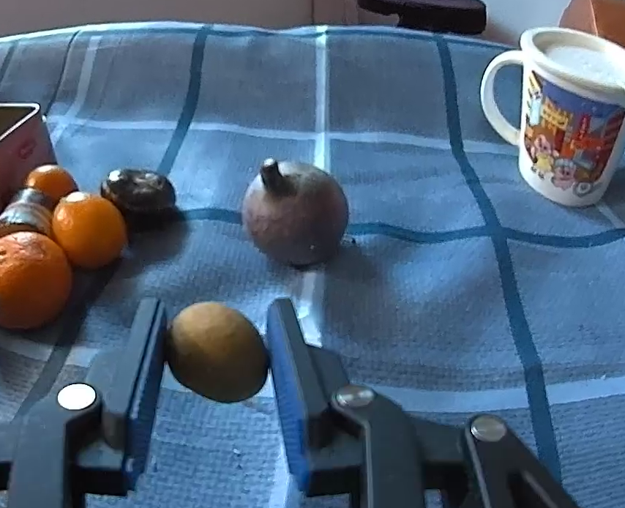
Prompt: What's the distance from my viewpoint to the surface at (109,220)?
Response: approximately 7.9 inches

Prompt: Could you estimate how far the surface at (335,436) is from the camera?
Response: approximately 3.1 inches

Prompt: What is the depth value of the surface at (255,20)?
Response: approximately 72.9 inches

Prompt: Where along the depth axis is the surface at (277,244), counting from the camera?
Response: approximately 8.0 inches

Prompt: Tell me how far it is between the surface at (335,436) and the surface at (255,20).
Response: approximately 82.7 inches

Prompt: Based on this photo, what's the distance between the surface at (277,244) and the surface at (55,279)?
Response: approximately 4.0 inches

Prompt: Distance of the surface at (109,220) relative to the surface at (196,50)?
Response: approximately 8.2 inches

